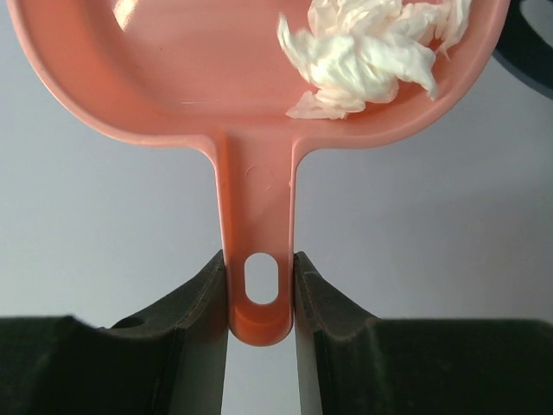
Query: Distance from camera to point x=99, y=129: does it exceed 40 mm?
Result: Yes.
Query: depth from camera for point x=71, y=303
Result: 26 cm.
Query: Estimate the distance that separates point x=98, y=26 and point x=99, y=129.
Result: 4 cm.
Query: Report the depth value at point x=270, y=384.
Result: 27 cm.
